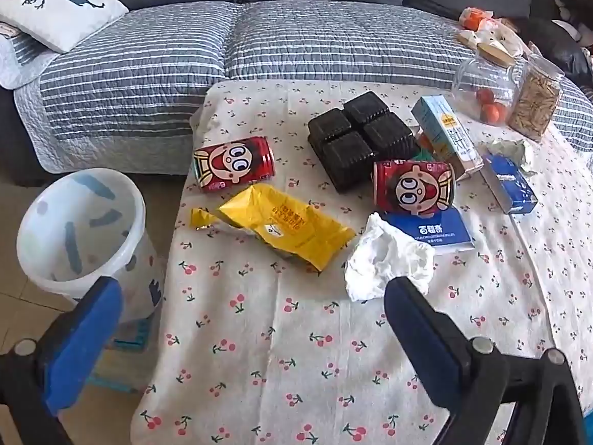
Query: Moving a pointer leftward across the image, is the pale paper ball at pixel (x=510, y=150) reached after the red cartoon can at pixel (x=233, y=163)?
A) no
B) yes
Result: A
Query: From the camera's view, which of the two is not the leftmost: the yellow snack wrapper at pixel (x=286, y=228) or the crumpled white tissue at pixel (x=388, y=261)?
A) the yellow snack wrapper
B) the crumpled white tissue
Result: B
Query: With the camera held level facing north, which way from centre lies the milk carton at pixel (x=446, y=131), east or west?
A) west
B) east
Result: B
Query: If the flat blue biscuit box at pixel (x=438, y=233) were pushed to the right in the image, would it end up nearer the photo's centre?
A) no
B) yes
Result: A
